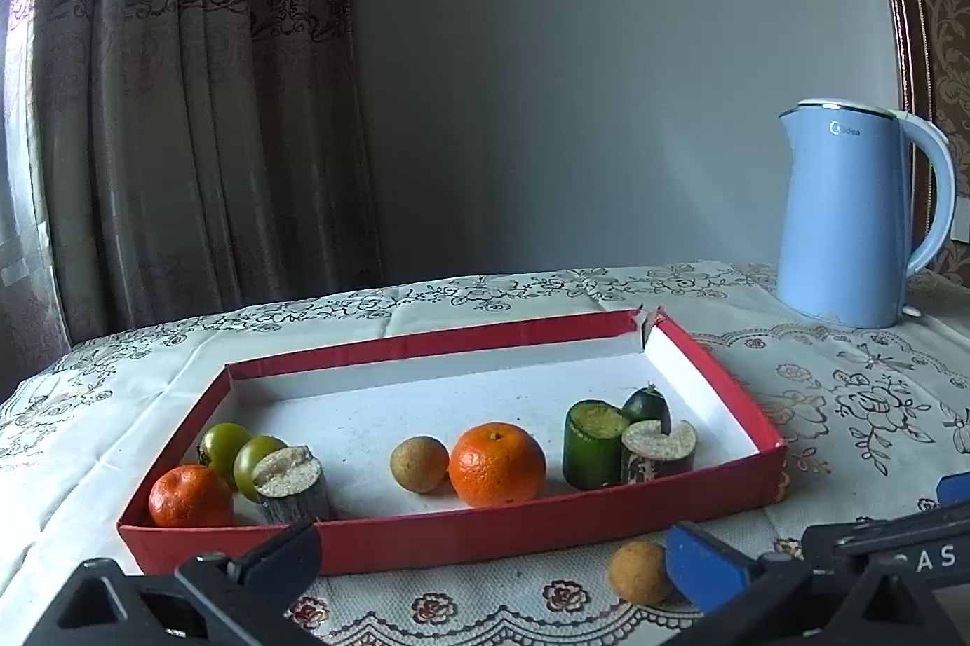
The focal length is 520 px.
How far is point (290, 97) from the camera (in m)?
0.961
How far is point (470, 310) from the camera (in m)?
0.506
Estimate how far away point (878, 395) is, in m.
0.304
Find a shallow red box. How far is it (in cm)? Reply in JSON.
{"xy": [440, 537], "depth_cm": 19.9}
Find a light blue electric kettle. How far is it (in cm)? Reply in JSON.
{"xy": [854, 215], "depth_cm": 39.8}
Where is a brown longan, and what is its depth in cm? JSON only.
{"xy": [419, 465], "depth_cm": 24.4}
